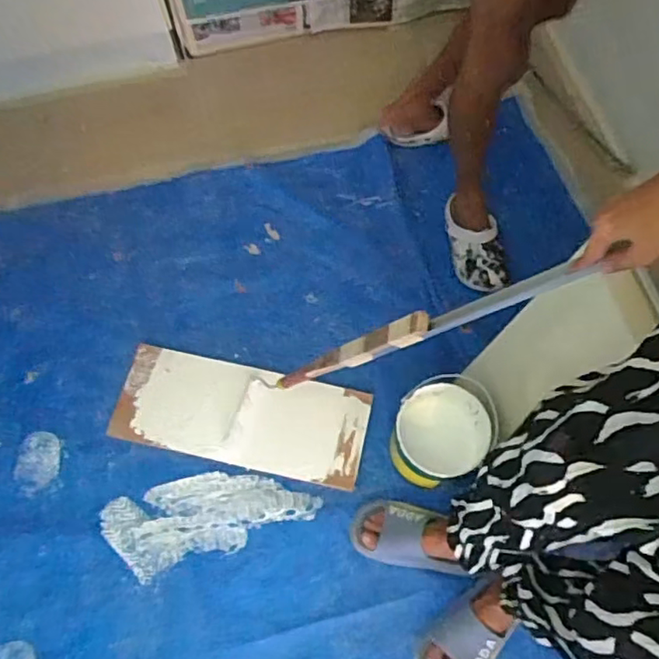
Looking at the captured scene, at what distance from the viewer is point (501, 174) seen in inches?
58.26

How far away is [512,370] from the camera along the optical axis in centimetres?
113.0

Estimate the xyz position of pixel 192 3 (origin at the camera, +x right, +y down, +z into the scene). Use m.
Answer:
(-0.353, -0.839, 1.543)

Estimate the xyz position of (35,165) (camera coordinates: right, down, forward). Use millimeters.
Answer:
(-751, -418, 1533)

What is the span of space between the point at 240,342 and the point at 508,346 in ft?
1.984

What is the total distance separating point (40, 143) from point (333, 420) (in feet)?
3.332

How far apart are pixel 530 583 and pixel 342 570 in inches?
15.23

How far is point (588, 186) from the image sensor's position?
1.532 metres

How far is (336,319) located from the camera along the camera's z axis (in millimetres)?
1415

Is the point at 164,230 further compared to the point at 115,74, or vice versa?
the point at 115,74

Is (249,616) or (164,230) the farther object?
(164,230)

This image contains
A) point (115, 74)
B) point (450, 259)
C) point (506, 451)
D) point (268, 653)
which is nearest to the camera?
point (506, 451)

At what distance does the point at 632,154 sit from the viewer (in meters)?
1.594

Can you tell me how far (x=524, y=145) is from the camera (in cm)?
150.6

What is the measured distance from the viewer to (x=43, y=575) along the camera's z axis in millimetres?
1202

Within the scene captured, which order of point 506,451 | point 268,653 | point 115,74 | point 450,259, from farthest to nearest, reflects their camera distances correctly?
1. point 115,74
2. point 450,259
3. point 268,653
4. point 506,451

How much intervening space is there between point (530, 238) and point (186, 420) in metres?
0.905

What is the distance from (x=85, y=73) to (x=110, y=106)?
0.107 meters

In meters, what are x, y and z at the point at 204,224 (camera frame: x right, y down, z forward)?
(-0.306, -0.258, 1.472)

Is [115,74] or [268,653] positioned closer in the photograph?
[268,653]

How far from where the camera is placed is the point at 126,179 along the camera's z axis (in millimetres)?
1648

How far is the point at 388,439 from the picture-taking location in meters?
1.290

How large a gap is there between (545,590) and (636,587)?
354 mm
